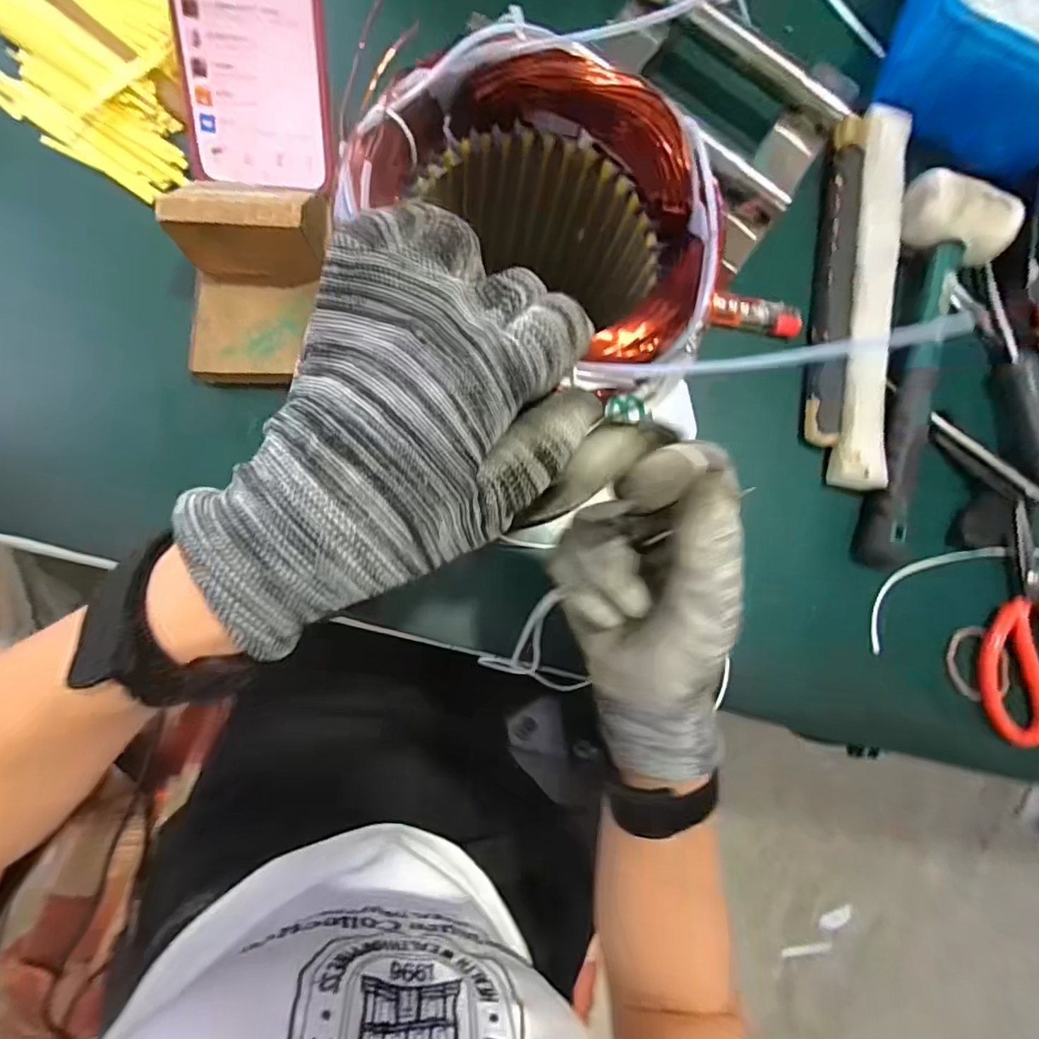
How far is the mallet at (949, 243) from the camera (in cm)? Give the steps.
Endpoints: (985, 181), (851, 553)
True size ≈ 27.4 cm
Size in the image = √((985 − 851)² + (553 − 181)²) = 395 px
Focal length ≈ 530 px
Depth = focal length × true size / size in the image = 530 × 27.4 / 395 = 36.8 cm
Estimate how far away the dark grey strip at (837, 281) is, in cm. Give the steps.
Endpoints: (848, 118), (819, 448)
True size ≈ 24.6 cm
Size in the image = √((848 − 819)² + (448 − 118)²) = 331 px
Depth = focal length × true size / size in the image = 530 × 24.6 / 331 = 39.4 cm
